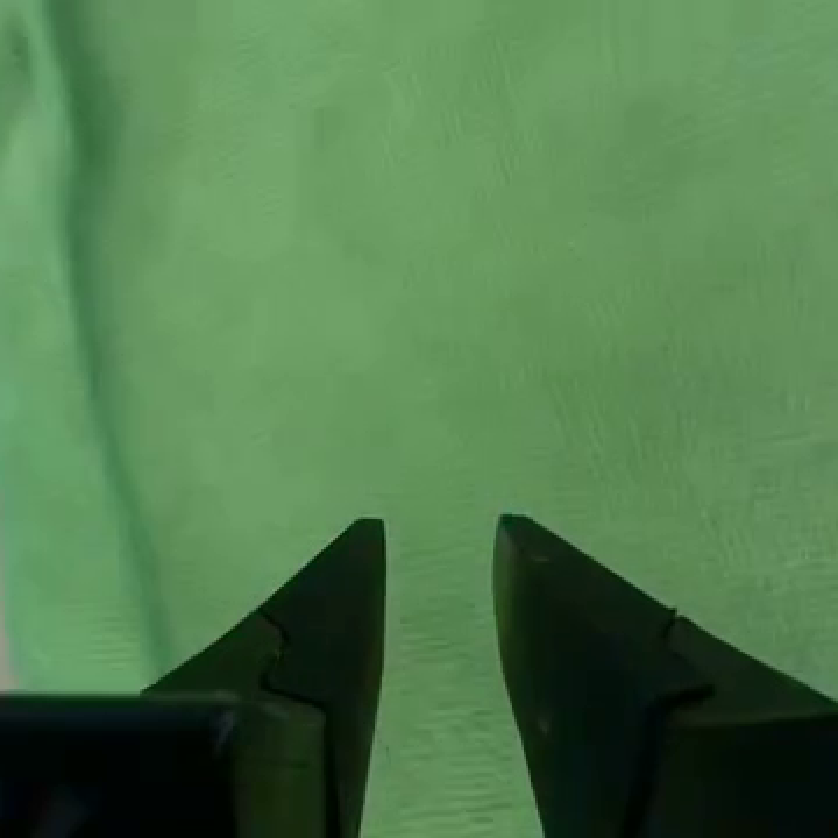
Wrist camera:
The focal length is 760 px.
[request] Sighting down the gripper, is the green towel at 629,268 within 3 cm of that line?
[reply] nope
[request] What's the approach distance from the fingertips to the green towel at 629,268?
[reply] 2.7 cm
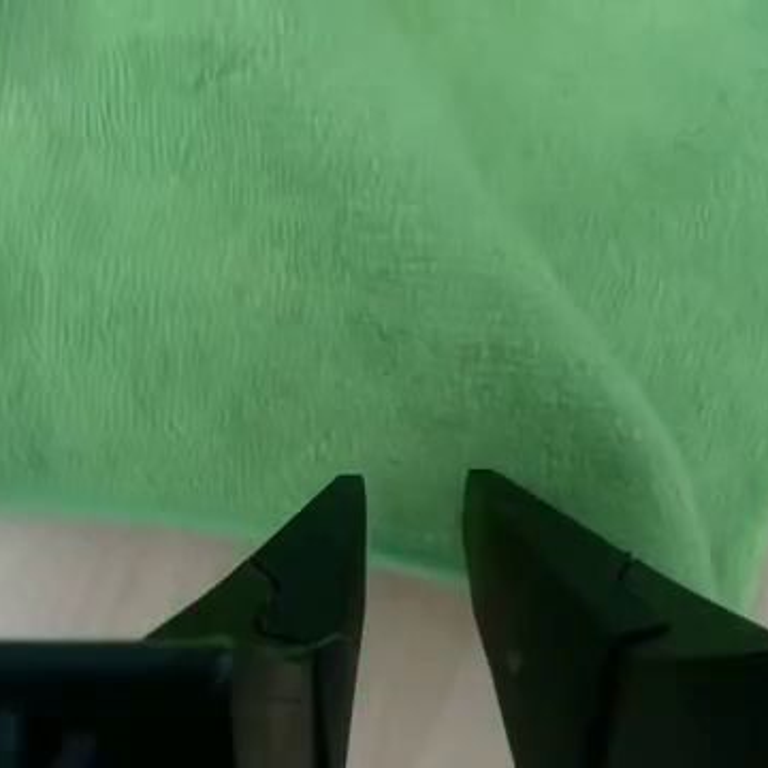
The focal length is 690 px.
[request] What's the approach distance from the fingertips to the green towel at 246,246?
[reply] 2.7 cm
